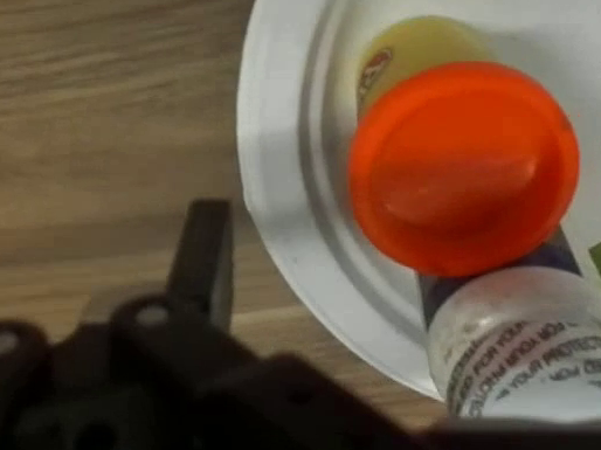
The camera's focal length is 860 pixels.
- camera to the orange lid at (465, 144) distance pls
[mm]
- 180 mm.
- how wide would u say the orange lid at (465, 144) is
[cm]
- 4.9 cm.
